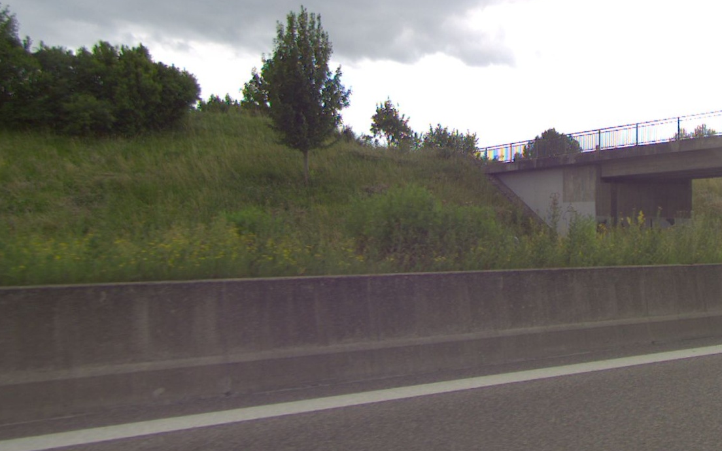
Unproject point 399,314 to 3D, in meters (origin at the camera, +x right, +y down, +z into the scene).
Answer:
(0.39, 0.82, 6.22)

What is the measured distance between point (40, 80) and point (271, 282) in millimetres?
36683

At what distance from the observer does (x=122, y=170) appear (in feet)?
111

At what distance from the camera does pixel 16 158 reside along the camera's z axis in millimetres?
33446

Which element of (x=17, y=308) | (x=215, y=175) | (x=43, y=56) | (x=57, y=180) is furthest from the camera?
(x=43, y=56)

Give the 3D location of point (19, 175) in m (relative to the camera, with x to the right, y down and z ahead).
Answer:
(-15.63, -2.26, 32.26)

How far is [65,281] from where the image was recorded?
5537mm

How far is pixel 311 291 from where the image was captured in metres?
5.95

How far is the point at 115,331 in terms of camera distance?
5308 mm

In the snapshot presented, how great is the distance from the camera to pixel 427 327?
6.30 meters

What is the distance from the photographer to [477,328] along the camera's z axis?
6.52 meters

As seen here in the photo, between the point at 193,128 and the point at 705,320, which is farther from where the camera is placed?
the point at 193,128

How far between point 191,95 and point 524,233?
36.2 meters

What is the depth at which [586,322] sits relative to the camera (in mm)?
7096

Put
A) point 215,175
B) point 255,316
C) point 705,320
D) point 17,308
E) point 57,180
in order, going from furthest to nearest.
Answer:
point 215,175, point 57,180, point 705,320, point 255,316, point 17,308

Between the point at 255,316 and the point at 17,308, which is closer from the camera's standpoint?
the point at 17,308

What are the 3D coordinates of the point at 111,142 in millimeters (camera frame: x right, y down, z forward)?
(-13202, -4297, 36701)

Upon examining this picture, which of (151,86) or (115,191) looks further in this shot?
(151,86)

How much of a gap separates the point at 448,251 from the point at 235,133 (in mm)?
36009

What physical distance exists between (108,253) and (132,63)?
35.9 meters

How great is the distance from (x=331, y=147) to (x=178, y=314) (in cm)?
3745

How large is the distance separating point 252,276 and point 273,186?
31089 millimetres

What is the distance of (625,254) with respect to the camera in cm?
798
